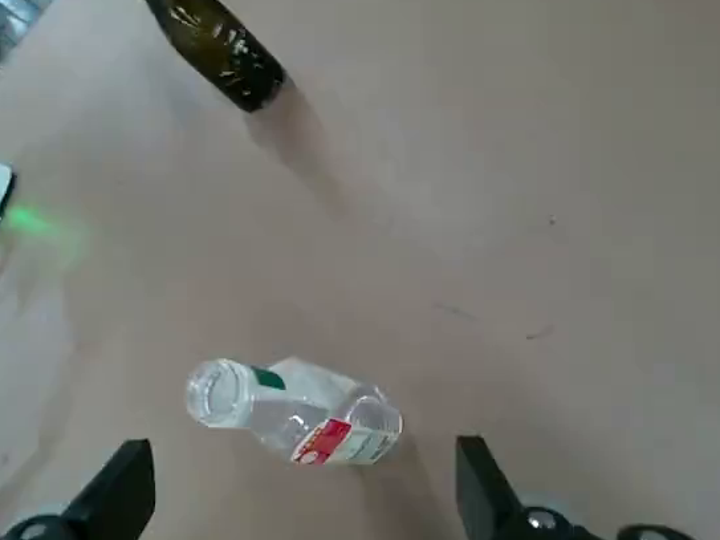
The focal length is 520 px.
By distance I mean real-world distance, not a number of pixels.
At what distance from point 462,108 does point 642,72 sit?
16.3 centimetres

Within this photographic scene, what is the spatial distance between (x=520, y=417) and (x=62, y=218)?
0.869m

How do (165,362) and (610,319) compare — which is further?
(165,362)

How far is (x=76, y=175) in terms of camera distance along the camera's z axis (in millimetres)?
950

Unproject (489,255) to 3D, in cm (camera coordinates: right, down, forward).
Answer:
(11.5, -1.3, 46.0)

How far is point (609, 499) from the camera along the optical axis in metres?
0.352

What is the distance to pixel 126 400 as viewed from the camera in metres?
0.639

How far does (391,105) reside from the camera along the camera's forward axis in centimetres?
58.8

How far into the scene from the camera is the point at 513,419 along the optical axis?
1.315 feet

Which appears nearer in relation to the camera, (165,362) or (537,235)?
(537,235)

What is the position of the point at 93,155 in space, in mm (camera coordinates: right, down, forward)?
(-504, -216, 940)

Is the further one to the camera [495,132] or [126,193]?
[126,193]

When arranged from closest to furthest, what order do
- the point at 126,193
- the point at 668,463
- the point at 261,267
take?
the point at 668,463, the point at 261,267, the point at 126,193

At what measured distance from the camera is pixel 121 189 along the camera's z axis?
2.755ft

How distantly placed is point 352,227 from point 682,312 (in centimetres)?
30.8

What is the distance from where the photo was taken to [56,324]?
790 millimetres

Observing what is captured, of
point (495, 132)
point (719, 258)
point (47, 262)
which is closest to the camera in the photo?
point (719, 258)

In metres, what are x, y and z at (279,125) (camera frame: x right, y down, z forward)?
(-0.109, -0.194, 0.680)

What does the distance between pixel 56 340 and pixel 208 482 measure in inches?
16.26

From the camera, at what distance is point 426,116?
1.822 ft

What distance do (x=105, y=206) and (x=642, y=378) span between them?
80.9 cm

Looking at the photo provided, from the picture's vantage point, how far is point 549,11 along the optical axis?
0.523 m

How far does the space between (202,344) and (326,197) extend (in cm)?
22.9
